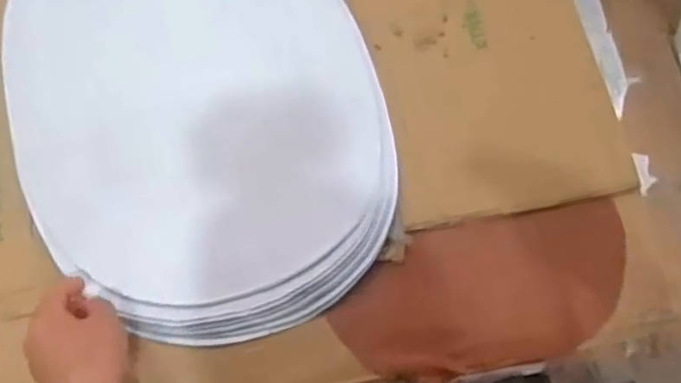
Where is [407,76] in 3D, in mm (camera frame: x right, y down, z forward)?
(69, -123, 727)

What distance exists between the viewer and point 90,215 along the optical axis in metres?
0.610

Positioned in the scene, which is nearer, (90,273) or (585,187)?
(90,273)

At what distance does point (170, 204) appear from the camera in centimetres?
61.7

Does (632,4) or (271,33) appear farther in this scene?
(632,4)

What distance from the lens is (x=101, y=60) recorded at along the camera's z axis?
2.094 ft

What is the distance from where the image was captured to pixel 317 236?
2.047ft

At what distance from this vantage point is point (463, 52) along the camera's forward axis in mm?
722

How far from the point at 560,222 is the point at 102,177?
17.07 inches

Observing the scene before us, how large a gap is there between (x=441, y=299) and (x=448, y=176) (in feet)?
0.461

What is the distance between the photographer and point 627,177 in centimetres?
69.1

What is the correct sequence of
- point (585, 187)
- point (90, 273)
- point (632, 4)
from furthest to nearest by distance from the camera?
point (632, 4)
point (585, 187)
point (90, 273)

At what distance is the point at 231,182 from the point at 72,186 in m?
0.149

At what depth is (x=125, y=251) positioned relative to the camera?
606 mm

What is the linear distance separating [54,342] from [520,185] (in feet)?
1.503

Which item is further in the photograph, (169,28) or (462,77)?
(462,77)

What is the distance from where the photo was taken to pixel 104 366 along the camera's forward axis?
481 mm

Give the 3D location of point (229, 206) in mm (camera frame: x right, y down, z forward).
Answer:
(-104, 13, 622)

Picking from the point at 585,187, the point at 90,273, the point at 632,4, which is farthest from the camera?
the point at 632,4

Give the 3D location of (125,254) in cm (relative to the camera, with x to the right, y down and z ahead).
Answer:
(-19.7, 5.7, 60.5)

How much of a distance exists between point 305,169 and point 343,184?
0.124 feet

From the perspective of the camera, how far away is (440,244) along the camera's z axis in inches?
25.07

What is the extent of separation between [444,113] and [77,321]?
0.417 metres
